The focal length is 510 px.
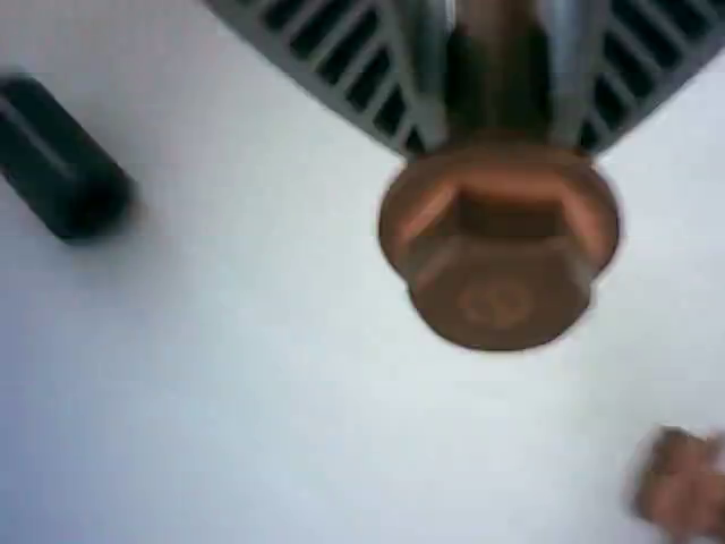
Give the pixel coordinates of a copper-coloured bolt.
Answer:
(499, 251)

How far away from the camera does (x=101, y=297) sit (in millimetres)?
192

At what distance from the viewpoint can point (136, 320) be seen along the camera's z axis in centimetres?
19.7

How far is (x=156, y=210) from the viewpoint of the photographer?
0.188 m

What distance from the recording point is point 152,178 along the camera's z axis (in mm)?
184

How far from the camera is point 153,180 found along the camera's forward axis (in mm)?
185
